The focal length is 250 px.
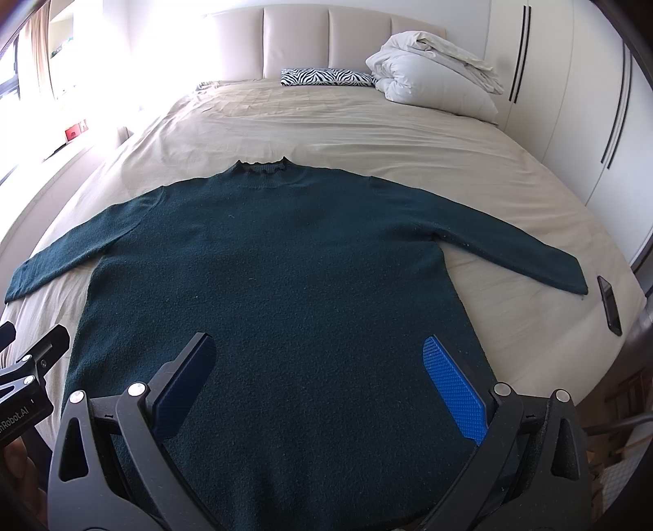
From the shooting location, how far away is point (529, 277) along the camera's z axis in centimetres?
29.4

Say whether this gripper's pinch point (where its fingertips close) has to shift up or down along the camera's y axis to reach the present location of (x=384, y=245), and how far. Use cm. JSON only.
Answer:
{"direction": "up", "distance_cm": 6.0}

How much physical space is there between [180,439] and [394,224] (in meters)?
0.36

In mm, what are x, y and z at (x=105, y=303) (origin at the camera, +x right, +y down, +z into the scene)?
(-259, 47, 222)

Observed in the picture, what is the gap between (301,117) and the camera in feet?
2.32

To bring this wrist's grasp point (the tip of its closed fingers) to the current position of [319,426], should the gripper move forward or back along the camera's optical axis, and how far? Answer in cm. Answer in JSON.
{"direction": "forward", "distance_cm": 4.5}

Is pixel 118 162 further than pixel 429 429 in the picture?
Yes

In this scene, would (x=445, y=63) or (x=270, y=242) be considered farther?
(x=445, y=63)

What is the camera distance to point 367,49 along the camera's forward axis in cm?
117.7

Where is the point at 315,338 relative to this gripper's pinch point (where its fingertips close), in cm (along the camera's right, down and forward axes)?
(-0.7, 3.1, 10.0)

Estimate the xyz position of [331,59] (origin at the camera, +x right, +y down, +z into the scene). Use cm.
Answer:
(6.7, -130.6, 124.1)

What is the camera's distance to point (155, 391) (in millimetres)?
64

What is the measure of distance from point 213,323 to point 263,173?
29.1 cm

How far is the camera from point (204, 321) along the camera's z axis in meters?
0.23

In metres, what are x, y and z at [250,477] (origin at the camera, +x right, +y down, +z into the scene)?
(-0.054, 0.162, 0.138)

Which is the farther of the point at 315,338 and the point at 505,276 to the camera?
the point at 505,276

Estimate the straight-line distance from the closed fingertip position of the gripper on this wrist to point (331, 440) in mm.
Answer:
108

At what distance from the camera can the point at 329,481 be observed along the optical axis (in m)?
0.14

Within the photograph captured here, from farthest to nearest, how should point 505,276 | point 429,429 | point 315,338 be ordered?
point 505,276
point 315,338
point 429,429

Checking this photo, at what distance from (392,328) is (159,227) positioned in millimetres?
333

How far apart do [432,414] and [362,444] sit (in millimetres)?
67

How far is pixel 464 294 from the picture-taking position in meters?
0.27

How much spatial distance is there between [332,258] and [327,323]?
8.5cm

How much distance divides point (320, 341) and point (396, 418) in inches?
3.88

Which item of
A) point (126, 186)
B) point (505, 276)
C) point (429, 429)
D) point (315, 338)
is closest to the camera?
point (429, 429)

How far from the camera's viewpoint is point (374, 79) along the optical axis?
1177 mm

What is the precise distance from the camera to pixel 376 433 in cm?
17.0
